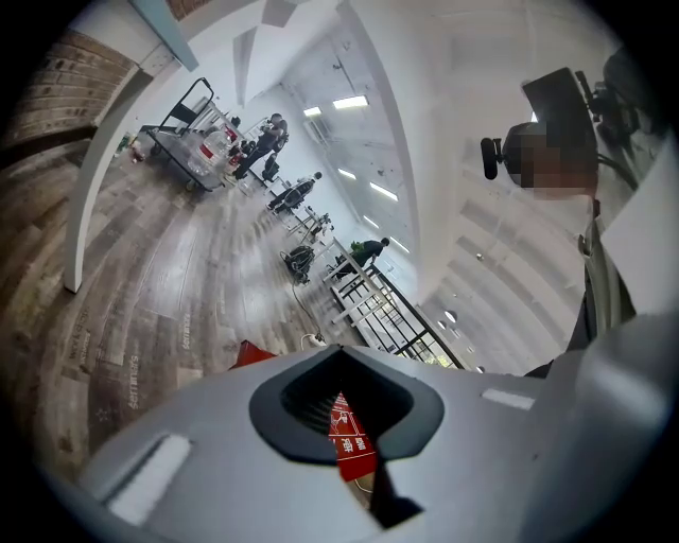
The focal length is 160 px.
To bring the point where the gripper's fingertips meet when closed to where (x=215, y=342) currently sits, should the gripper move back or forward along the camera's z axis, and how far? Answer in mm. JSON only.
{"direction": "forward", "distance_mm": 501}

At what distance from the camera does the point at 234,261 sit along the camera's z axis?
1180 mm

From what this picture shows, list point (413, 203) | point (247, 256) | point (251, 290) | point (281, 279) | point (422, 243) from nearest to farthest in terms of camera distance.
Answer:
point (251, 290) → point (247, 256) → point (281, 279) → point (413, 203) → point (422, 243)

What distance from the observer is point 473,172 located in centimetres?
208.1

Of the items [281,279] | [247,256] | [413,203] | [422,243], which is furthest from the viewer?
[422,243]

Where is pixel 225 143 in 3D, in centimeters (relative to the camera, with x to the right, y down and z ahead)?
(-104.8, -117.0, 107.1)

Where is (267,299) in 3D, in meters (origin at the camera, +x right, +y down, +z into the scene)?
(-0.578, 0.249, 1.240)

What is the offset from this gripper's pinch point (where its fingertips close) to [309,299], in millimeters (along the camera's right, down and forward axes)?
(-380, 334, 1892)

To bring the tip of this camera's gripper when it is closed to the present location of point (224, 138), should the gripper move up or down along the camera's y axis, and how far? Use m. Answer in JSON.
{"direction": "up", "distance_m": 1.266}

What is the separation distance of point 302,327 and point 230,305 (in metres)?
0.709

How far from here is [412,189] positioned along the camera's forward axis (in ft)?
7.270

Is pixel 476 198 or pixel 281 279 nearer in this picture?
pixel 281 279

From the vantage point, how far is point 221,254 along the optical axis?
1075 mm

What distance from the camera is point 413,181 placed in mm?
2052

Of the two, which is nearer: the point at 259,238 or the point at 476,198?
the point at 259,238

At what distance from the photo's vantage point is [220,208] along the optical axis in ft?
4.890

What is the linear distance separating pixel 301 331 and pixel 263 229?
1768 mm

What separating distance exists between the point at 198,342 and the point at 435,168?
3.176 meters

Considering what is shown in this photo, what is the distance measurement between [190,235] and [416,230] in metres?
3.463

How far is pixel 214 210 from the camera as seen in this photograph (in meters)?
1.364

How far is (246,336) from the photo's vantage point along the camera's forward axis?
0.799 m

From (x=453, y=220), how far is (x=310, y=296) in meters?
3.634

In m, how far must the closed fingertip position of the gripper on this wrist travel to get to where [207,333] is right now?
0.829

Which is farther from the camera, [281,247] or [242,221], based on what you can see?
[281,247]

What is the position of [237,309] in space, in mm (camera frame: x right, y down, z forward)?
(-625, 247, 879)

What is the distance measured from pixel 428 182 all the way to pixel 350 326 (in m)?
2.699

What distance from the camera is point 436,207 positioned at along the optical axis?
2655 mm
